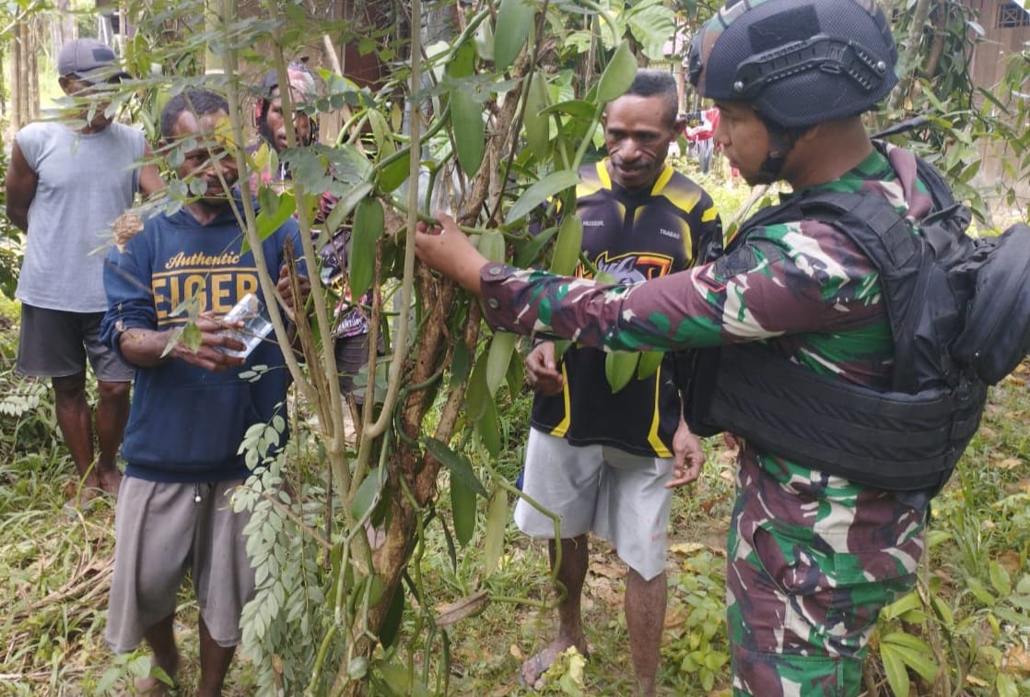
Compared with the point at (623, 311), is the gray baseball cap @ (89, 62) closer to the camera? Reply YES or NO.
NO
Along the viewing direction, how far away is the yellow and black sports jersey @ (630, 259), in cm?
302.7cm
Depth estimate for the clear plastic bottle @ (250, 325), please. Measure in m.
2.707m
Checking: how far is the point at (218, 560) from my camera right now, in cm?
283.0cm
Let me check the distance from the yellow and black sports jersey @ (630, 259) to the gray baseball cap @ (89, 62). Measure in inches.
73.0in
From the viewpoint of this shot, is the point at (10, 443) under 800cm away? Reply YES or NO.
YES
